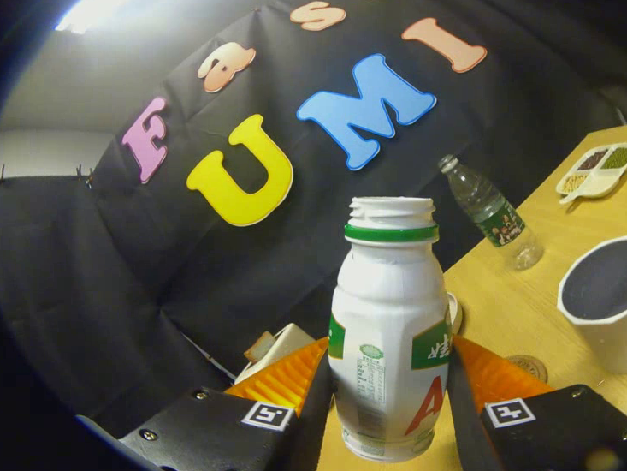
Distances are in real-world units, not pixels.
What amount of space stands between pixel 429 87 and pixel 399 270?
787 mm

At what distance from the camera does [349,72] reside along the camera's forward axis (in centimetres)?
68.9

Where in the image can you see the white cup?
(621, 310)

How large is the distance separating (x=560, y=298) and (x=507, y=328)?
0.551ft

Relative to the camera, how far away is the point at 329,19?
674 millimetres

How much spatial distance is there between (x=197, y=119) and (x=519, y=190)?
3.403ft

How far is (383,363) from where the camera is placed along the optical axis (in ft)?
0.307

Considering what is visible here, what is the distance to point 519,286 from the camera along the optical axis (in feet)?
0.938

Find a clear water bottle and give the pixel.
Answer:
(493, 211)

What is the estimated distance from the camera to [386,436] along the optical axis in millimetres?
100

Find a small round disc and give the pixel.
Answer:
(528, 365)

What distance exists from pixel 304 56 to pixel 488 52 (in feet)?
1.927

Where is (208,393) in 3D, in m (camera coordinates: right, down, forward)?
(-0.042, 0.061, 0.078)

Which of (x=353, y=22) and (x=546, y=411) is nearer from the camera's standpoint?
(x=546, y=411)

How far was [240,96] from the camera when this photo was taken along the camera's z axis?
0.770 metres

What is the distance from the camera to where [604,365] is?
3.52 inches

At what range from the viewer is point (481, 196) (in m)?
0.314

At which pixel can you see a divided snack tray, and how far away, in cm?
[598, 169], 28.2 cm

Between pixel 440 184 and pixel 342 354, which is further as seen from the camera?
pixel 440 184

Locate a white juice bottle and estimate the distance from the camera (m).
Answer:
[390, 336], 0.092 m

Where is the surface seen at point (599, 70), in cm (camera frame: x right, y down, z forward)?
(83.2, -62.3, 36.3)

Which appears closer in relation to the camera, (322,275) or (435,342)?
(435,342)
